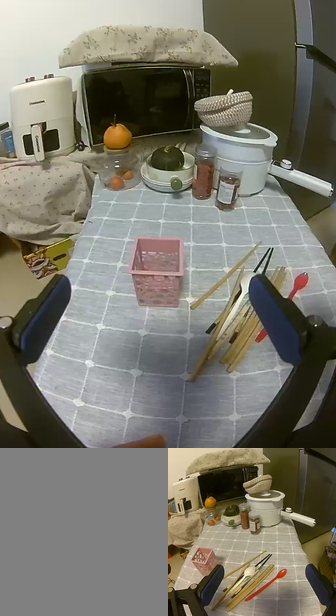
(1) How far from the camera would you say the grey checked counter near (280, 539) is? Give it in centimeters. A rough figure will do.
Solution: 49 cm
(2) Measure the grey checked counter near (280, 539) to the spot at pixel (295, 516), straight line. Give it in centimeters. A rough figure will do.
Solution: 15 cm
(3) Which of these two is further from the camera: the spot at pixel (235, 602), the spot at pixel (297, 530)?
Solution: the spot at pixel (297, 530)
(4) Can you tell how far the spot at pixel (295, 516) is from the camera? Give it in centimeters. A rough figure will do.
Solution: 48 cm
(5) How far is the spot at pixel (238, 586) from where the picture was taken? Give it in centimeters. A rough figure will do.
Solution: 30 cm
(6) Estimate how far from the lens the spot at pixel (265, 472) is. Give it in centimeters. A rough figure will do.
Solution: 90 cm
